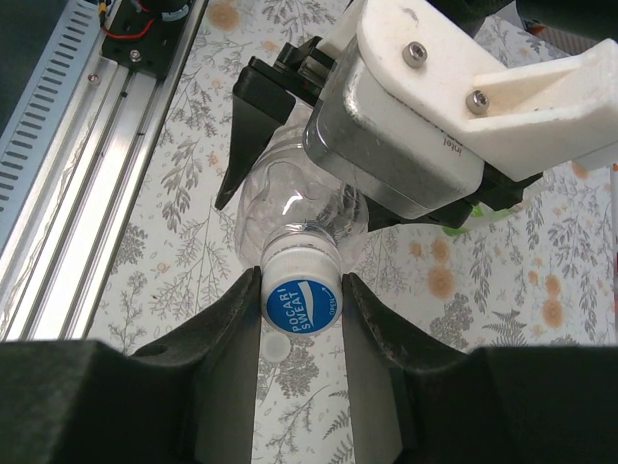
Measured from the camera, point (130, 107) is 42.7 cm away.
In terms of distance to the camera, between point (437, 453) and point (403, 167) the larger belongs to point (403, 167).
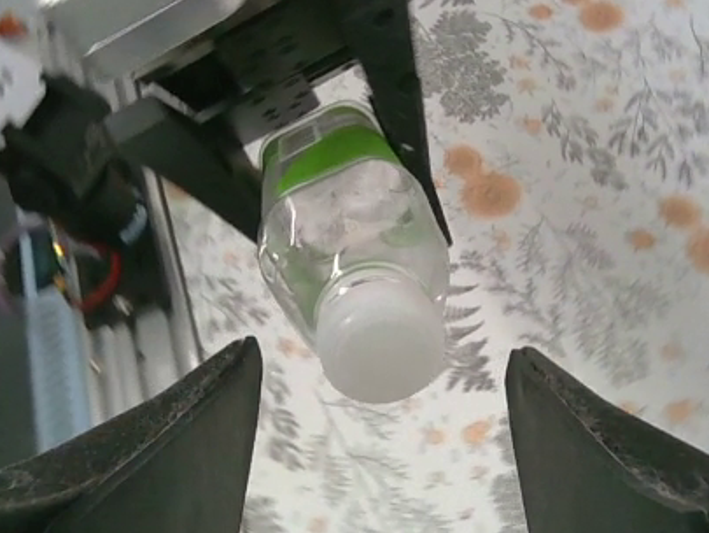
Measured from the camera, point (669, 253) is 49.1 cm away.
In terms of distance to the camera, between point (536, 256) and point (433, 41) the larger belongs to point (433, 41).
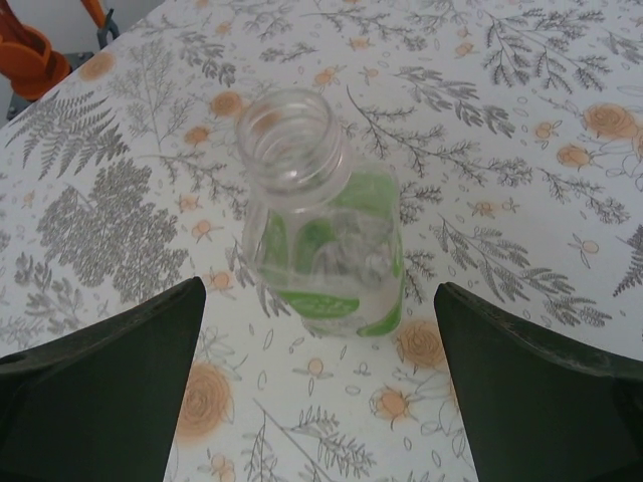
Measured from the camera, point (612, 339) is 21.1 cm away.
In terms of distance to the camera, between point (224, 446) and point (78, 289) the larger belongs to point (78, 289).
